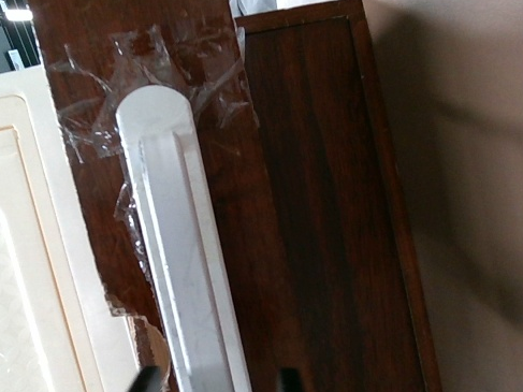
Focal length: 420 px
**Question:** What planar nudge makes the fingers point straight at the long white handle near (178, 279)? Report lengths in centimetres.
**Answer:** 1.0 cm left and 3.9 cm up in the gripper frame.

